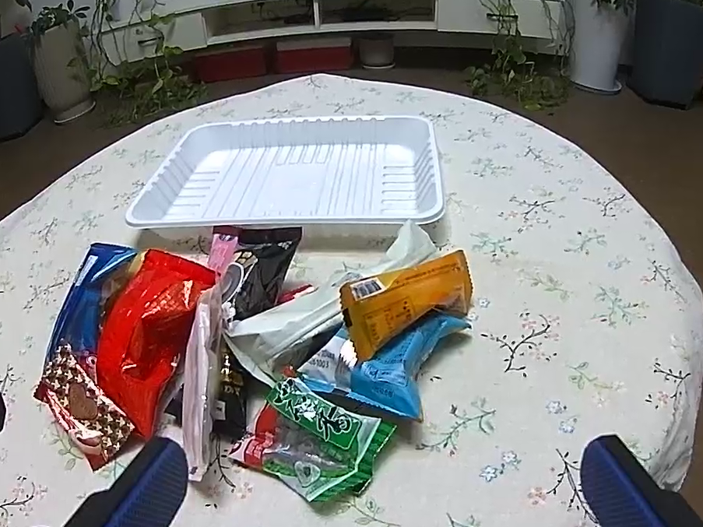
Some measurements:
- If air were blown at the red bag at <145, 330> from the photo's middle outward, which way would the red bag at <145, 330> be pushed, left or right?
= left
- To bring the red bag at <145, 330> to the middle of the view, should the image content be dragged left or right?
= right
